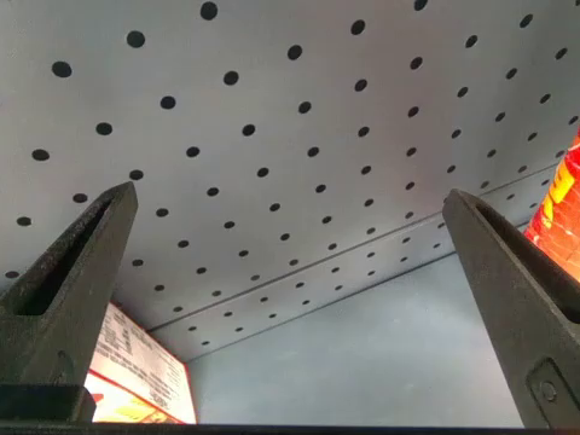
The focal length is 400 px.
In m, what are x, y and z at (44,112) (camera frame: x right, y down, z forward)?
(-0.081, -0.035, 0.125)

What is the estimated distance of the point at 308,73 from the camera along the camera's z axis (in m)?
0.156

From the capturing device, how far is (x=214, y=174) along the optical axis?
0.564 ft

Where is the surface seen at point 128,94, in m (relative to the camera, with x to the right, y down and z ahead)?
(-0.055, -0.042, 0.133)

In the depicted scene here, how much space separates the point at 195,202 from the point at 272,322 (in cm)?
12.8

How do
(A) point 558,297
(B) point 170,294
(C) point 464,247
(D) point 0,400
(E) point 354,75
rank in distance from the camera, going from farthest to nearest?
(B) point 170,294 > (E) point 354,75 > (C) point 464,247 > (A) point 558,297 > (D) point 0,400

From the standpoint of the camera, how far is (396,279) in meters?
0.293

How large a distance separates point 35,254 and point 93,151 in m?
0.058

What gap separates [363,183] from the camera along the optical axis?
0.212 m

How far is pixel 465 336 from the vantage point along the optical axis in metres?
0.263

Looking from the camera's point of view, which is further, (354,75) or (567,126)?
(567,126)

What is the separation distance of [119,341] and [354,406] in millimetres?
147

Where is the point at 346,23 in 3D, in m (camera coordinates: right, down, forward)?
(0.020, -0.071, 0.148)

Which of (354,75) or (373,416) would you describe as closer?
(354,75)

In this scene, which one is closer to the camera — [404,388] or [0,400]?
[0,400]

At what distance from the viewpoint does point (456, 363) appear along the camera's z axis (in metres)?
0.253

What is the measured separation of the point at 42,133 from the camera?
13.0 cm

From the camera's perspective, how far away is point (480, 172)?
0.240 metres

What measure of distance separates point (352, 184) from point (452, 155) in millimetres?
58

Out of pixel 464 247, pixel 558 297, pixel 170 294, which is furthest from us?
pixel 170 294

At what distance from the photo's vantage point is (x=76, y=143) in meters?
0.137

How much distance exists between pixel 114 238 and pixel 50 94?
0.180 feet

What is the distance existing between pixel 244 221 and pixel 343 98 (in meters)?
0.075
